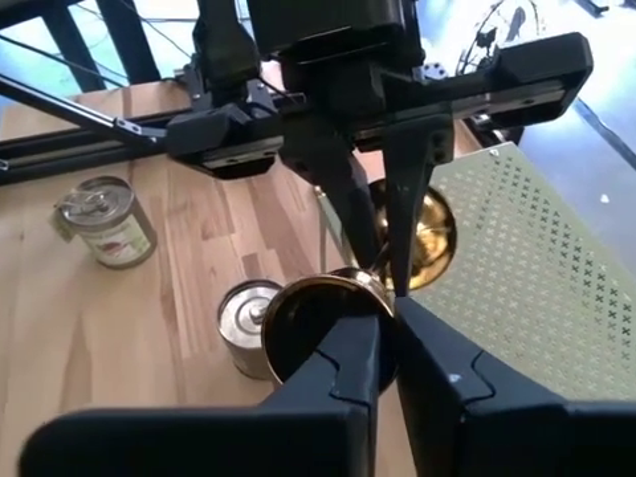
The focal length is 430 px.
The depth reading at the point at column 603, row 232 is one hundred sixty-one centimetres.
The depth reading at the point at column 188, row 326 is fifty-one centimetres.
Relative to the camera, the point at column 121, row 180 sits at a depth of fifty-two centimetres.
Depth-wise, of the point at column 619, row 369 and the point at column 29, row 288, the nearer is the point at column 619, row 369.
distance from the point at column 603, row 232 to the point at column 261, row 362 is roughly one hundred sixty-nine centimetres
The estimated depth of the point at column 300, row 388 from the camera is six centimetres.
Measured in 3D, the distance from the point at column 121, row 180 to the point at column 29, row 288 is seventeen centimetres.
